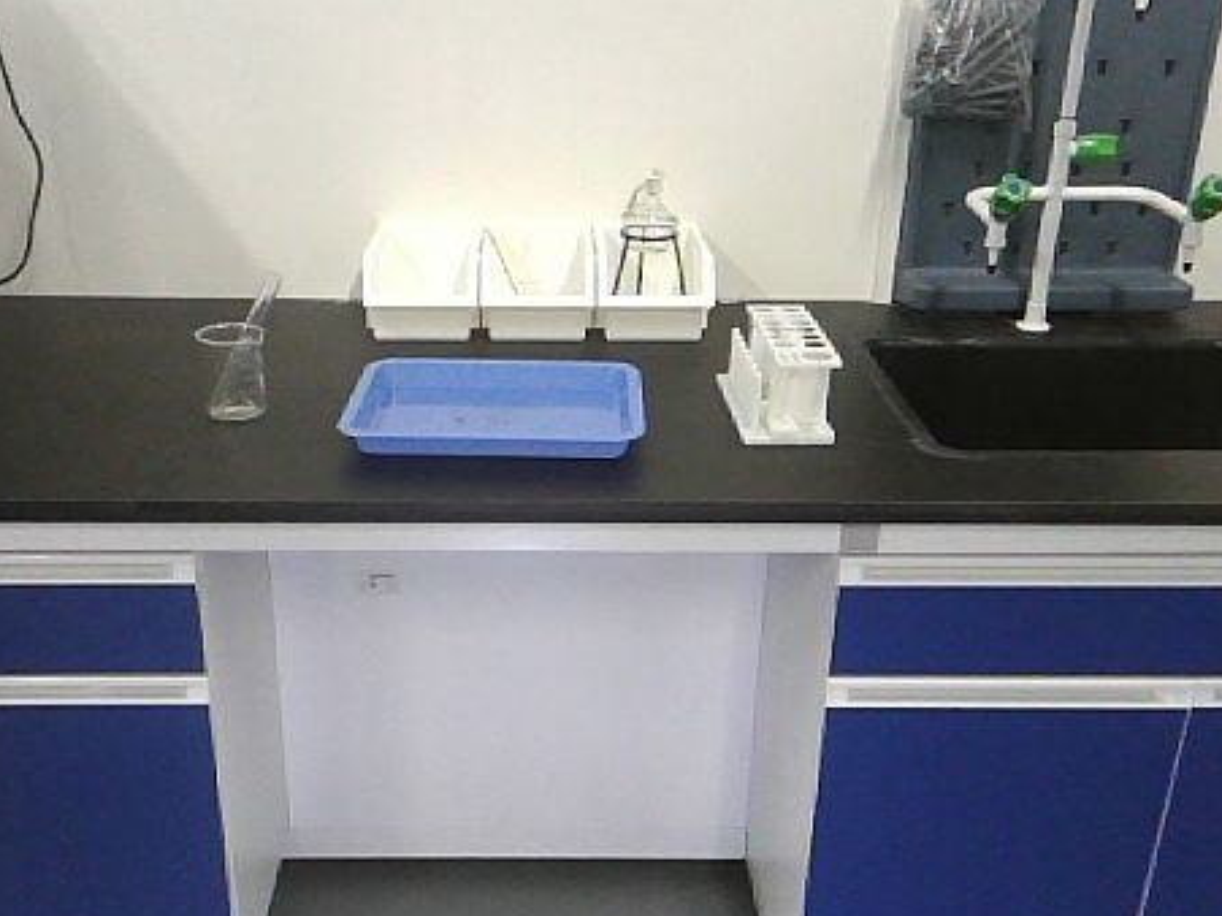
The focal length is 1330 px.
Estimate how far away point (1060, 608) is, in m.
1.401
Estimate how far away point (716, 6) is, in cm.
182.8
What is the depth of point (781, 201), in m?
1.921
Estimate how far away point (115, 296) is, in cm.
199.3
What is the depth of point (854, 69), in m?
1.857
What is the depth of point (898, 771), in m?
1.477
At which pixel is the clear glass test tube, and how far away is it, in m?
(269, 277), 1.969 m
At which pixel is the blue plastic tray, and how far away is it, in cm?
(464, 399), 162.4 cm
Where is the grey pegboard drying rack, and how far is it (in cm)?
(968, 231), 189.8 cm
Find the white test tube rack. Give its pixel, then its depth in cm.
(776, 386), 147.3 cm
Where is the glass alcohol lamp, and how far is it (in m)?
(648, 226), 1.871 m
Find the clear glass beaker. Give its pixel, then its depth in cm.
(234, 364), 149.7 cm
